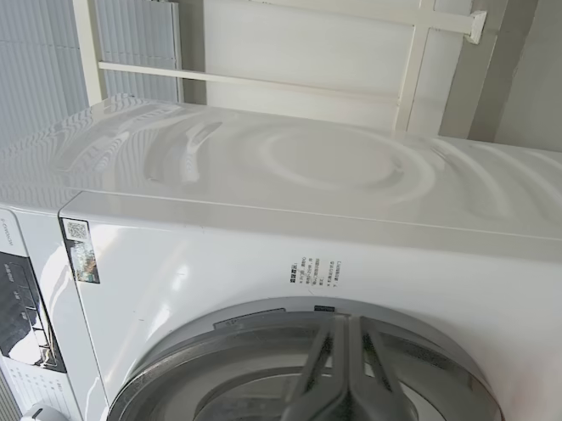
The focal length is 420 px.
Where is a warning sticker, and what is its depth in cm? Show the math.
Position in the image: (314, 271)
Opposite edges: (289, 269), (339, 274)
Apparent size = √((339 - 289)² + (274 - 269)²) = 50 px
Real size ≈ 5.0 cm
Depth = focal length × real size / apparent size = 420 × 5.0 / 50 = 42.0 cm
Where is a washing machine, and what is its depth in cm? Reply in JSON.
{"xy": [171, 232], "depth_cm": 39.0}
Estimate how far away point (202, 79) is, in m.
1.176
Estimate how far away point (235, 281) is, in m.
0.417
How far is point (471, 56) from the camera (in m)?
1.082
